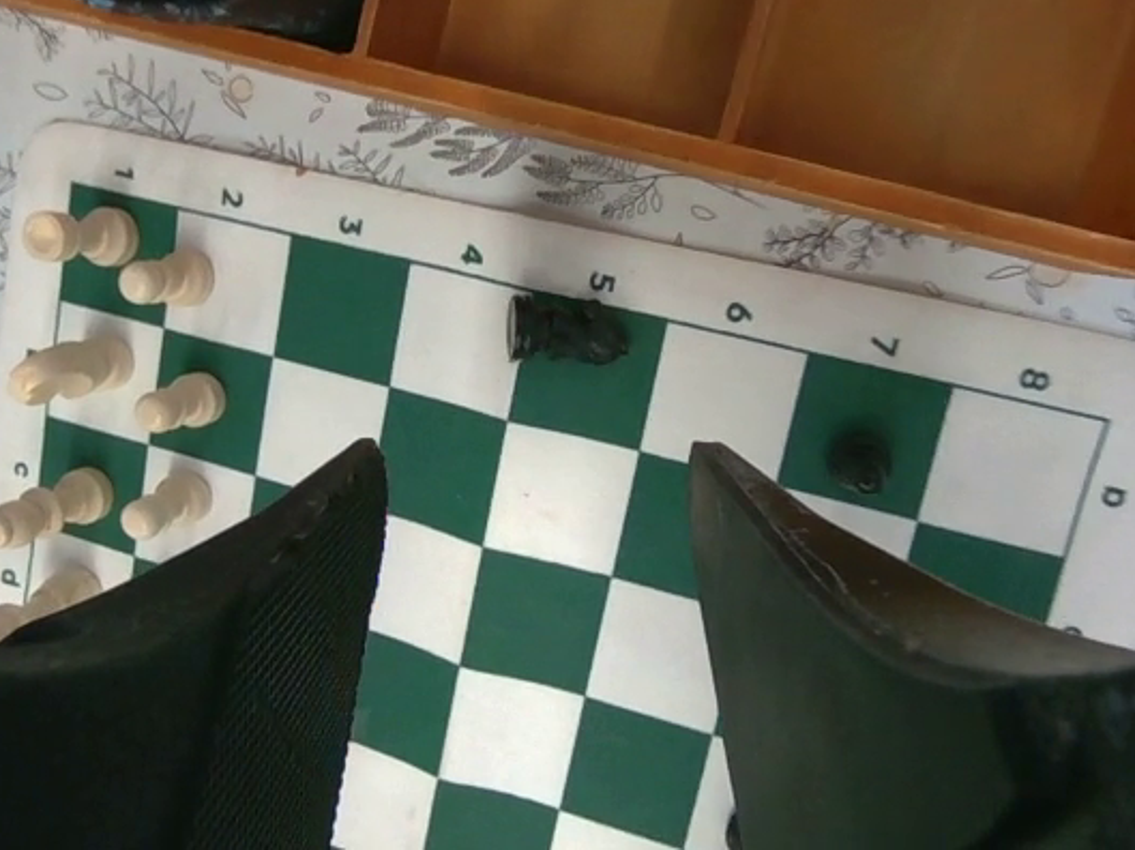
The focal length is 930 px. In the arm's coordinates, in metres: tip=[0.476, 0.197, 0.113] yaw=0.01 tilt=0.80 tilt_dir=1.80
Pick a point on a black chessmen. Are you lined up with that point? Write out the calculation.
Black chessmen: at (563, 329)
Where the gripper would land if it went straight down: (625, 375)
Gap right in the image ~ -0.016 m
Gap up in the image ~ 0.013 m
Image right, in the arm's axes = (cos(yaw), sin(yaw)) = (cos(0.01), sin(0.01)) = (1.000, 0.010)
Image up, in the arm's axes = (-sin(yaw), cos(yaw)) = (-0.010, 1.000)
Move = gap right * image right + gap up * image up = -0.016 * (1.000, 0.010) + 0.013 * (-0.010, 1.000) = (-0.016, 0.013) m
New position = tip + move = (0.476, 0.197) + (-0.016, 0.013) = (0.460, 0.210) m
Length of the move = sqrt((-0.016)**2 + 0.013**2) = 0.021 m
Lined up (within 0.02 m)? 0.021 >= 0.02, so no
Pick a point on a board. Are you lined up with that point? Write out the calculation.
Board: at (537, 741)
Where the gripper would land if it went straight down: (625, 375)
Gap right in the image ~ -0.025 m
Gap up in the image ~ -0.108 m
Image right, in the arm's axes = (cos(yaw), sin(yaw)) = (cos(0.01), sin(0.01)) = (1.000, 0.010)
Image up, in the arm's axes = (-sin(yaw), cos(yaw)) = (-0.010, 1.000)
Move = gap right * image right + gap up * image up = -0.025 * (1.000, 0.010) + (-0.108) * (-0.010, 1.000) = (-0.024, -0.108) m
New position = tip + move = (0.476, 0.197) + (-0.024, -0.108) = (0.452, 0.089) m
Length of the move = sqrt((-0.024)**2 + (-0.108)**2) = 0.111 m
Lined up (within 0.02 m)? 0.111 >= 0.02, so no
